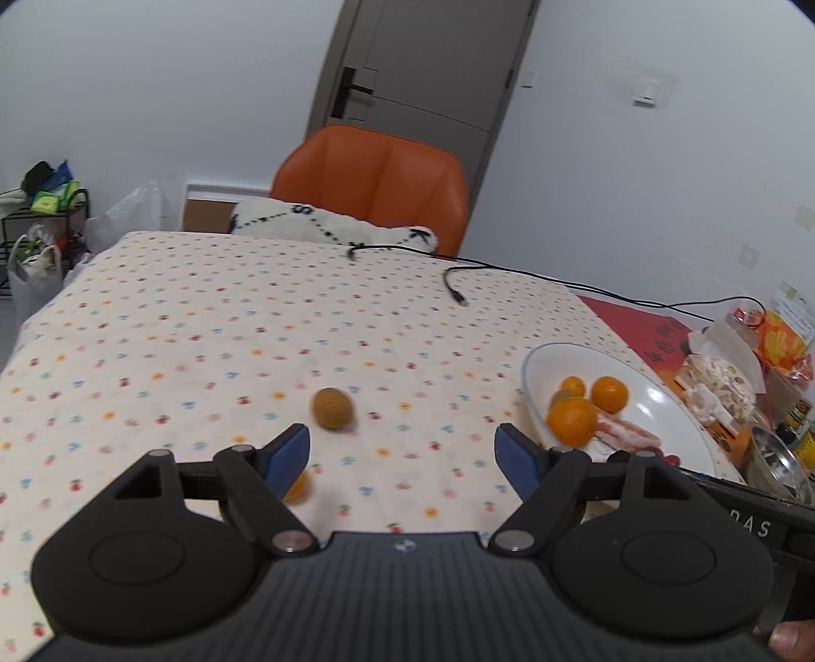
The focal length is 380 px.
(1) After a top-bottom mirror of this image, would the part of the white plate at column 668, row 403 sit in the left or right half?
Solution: right
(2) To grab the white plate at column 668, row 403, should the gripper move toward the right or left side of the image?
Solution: right
